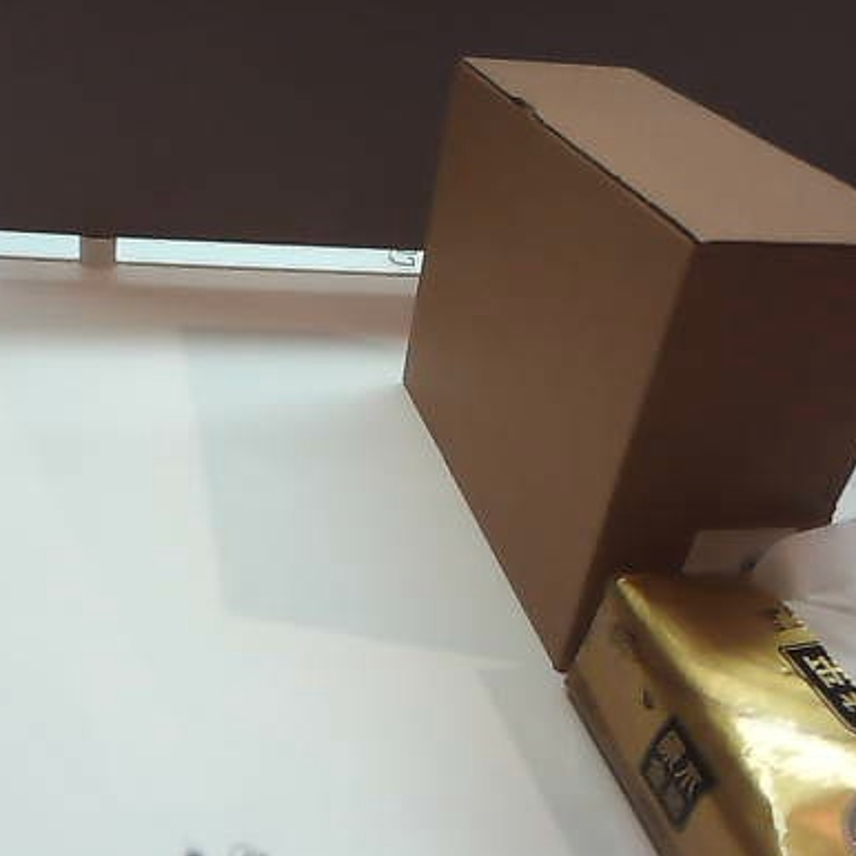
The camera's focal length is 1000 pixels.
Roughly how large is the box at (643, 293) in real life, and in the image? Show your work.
Actual size ≈ 20.2 cm
Edge pixels: (505, 567), (730, 122)
Size in the image = √((730 - 505)² + (567 - 122)²) = 499 px
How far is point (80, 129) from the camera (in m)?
0.592
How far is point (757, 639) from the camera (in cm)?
31.7
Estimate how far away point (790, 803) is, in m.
0.274
